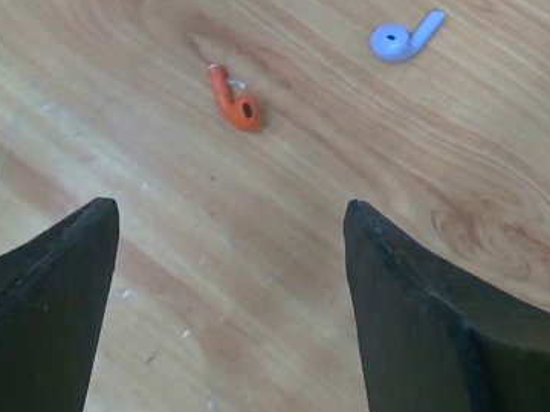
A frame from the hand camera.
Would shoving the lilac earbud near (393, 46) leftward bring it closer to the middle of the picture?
Yes
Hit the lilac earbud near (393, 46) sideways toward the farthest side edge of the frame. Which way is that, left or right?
Left
